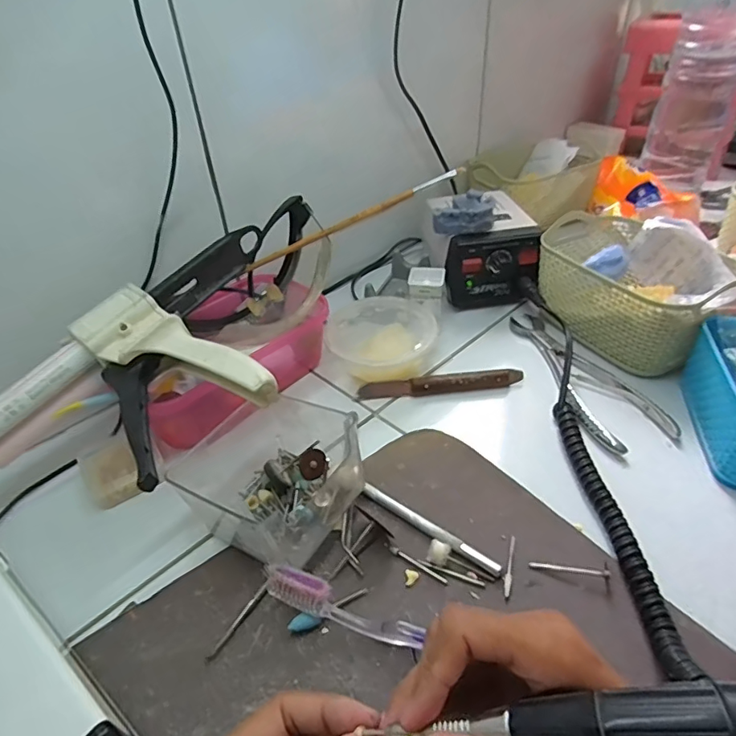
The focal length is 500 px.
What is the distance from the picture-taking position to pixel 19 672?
22.3 cm

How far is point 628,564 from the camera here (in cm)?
31.1

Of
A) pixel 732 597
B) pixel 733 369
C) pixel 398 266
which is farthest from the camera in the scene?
pixel 398 266

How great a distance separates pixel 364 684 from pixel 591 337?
1.156 ft

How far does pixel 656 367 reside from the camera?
43.9 centimetres

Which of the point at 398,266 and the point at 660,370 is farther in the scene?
the point at 398,266

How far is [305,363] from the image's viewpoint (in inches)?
19.39

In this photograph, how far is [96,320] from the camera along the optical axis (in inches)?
14.22

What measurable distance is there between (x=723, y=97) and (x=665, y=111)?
0.061 meters

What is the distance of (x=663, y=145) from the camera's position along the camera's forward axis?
65.1 centimetres

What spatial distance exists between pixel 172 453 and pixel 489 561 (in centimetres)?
26.2

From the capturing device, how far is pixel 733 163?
2.667 ft

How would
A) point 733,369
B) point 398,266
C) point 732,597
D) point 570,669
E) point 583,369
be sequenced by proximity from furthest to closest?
1. point 398,266
2. point 583,369
3. point 733,369
4. point 732,597
5. point 570,669

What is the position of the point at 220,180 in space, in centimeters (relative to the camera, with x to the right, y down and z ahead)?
(-16.7, -21.3, 57.1)

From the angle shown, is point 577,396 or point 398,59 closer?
point 577,396

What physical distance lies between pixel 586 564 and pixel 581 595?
0.064 feet

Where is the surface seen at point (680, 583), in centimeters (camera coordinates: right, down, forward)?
(19.0, 13.1, 30.6)

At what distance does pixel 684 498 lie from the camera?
35.6cm

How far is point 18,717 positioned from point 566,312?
1.575ft

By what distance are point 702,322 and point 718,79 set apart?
404 mm

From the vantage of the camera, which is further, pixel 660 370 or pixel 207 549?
pixel 660 370

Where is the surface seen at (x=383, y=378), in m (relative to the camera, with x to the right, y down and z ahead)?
(0.014, 0.009, 0.456)

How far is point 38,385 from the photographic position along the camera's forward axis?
34.4 cm
